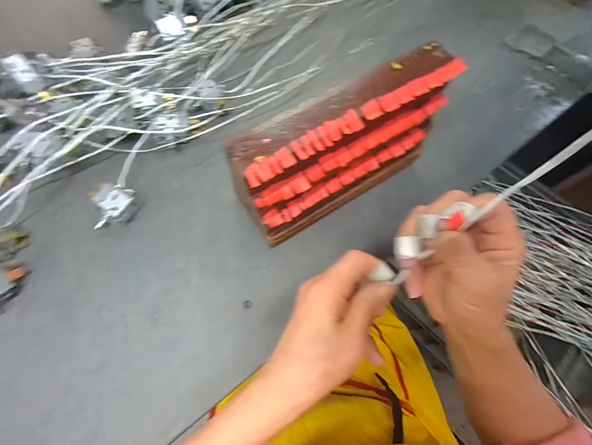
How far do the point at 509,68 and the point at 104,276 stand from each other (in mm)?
691

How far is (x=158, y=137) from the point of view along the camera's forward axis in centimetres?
38.0

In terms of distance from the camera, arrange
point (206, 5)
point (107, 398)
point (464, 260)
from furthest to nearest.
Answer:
point (206, 5), point (107, 398), point (464, 260)

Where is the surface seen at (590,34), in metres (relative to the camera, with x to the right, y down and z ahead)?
(0.563, -0.359, 0.525)

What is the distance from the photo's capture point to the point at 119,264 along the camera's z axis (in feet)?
1.093

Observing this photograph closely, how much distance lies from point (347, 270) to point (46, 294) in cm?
34.7

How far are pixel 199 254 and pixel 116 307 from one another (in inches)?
4.23

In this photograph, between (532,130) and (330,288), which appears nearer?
(330,288)

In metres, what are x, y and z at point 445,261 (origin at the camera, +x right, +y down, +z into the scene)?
(0.103, 0.027, 0.189)

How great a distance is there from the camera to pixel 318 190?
0.295 m

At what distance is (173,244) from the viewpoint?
34.4cm

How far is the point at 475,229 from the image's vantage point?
193 mm

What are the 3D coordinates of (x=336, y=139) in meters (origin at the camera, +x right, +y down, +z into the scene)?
(0.034, -0.071, 0.235)

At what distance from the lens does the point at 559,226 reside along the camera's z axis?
585mm

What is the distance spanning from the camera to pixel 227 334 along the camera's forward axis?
1.020ft

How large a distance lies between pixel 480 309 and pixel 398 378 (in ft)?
1.016

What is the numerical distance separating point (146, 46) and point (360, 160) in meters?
0.389

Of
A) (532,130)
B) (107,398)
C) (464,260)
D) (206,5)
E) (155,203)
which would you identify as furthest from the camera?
(206,5)

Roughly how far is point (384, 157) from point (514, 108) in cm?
31.1

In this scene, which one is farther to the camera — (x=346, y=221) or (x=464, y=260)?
(x=346, y=221)

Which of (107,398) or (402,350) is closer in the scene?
(107,398)

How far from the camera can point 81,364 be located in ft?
0.961

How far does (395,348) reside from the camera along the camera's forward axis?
0.485 m
